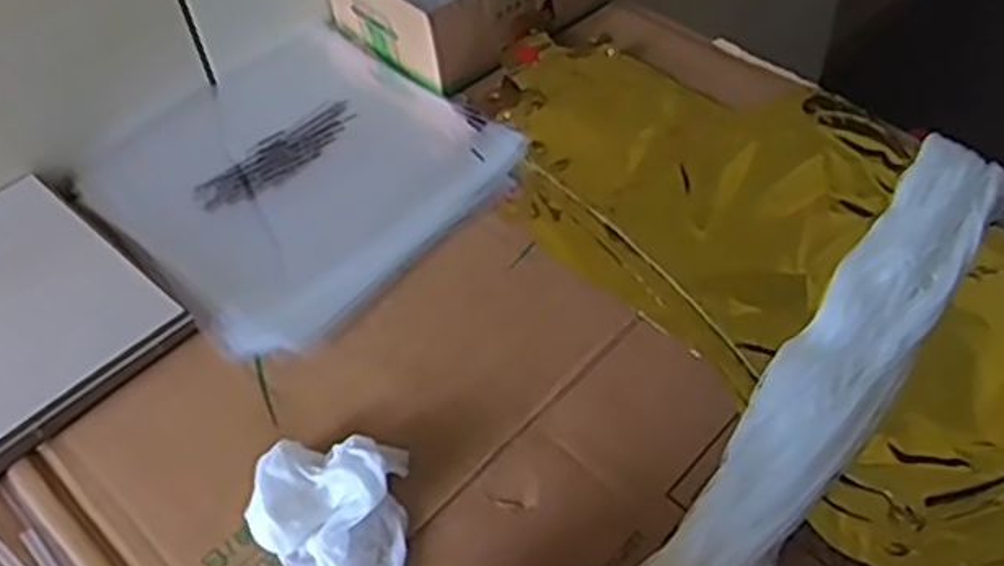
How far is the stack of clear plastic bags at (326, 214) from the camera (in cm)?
60.7
